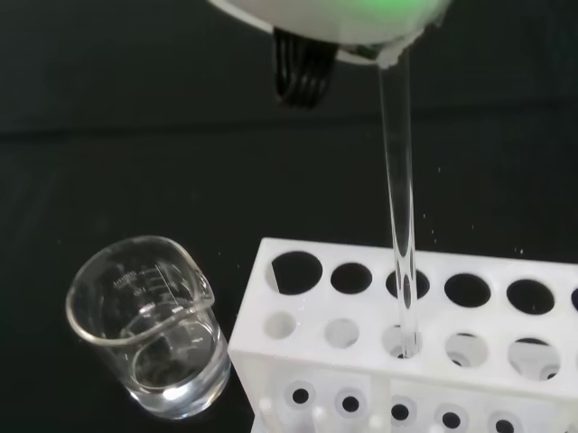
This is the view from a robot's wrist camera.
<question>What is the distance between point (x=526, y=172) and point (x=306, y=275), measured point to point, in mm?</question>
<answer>Around 191 millimeters</answer>
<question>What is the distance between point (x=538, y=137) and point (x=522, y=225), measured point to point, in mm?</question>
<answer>Around 97 millimeters</answer>
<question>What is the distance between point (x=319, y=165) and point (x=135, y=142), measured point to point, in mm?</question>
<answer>Around 179 millimeters</answer>
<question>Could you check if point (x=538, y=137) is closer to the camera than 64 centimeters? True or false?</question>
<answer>True</answer>
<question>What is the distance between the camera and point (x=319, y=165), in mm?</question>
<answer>Around 465 millimeters</answer>
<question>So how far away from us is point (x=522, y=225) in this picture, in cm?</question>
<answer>Around 39.8 centimeters</answer>
